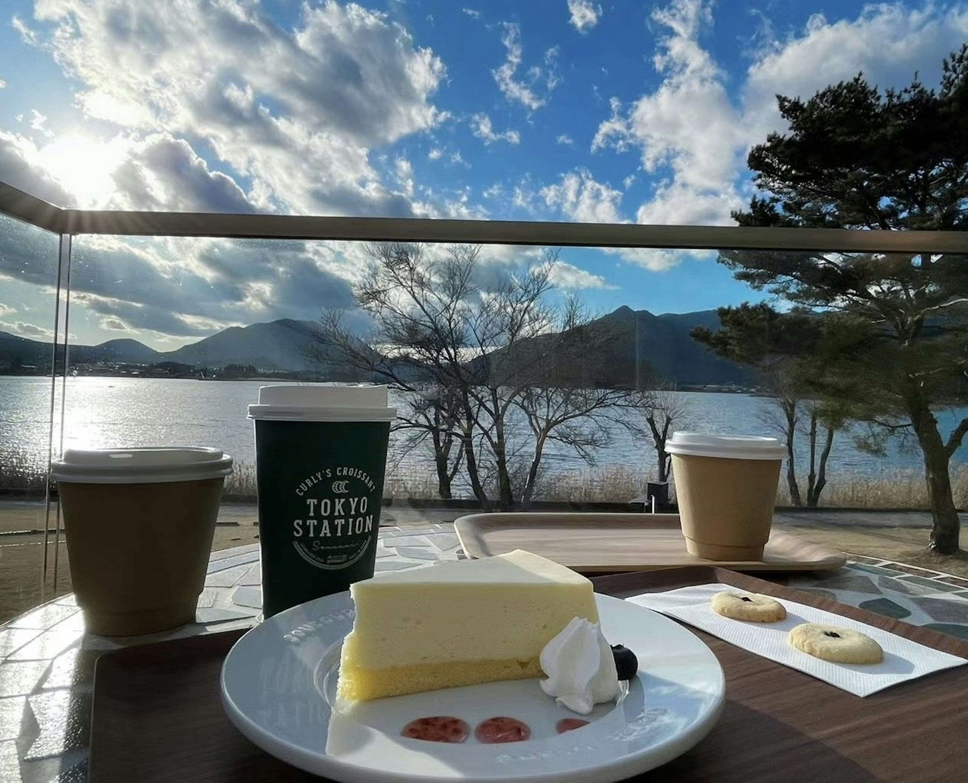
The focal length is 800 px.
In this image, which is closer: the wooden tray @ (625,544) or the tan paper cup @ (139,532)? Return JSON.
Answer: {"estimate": "tan paper cup"}
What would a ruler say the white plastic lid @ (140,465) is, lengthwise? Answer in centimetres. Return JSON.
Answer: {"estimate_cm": 8.8}
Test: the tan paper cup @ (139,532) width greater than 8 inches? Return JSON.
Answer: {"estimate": false}
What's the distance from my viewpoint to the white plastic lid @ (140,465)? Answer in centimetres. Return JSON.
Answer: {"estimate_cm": 38.8}
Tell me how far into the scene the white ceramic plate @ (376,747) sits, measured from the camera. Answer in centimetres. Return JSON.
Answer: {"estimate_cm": 26.9}
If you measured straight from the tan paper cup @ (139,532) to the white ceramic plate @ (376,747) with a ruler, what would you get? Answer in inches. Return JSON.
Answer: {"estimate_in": 7.5}
